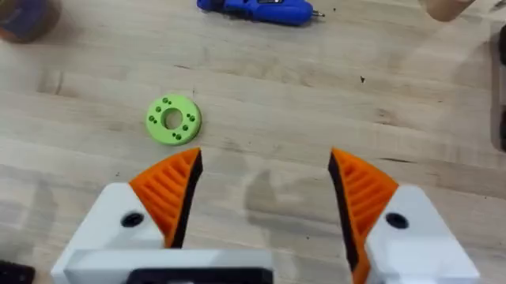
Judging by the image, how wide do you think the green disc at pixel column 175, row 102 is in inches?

3.6

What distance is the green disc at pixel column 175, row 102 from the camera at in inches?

19.1

